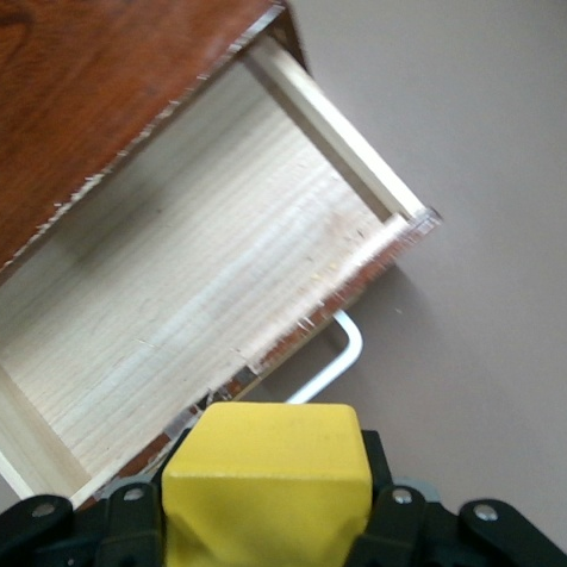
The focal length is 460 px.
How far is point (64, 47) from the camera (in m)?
0.262
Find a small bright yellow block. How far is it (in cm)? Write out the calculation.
Location: (267, 483)
Edges: (163, 487), (371, 487)
Apparent size = 371 - 163 = 208 px
Physical size ~ 4.9 cm
Distance from the camera = focal length * physical size / apparent size = 460 * 4.9 / 208 = 10.8 cm
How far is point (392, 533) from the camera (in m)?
0.100
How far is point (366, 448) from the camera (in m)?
0.139
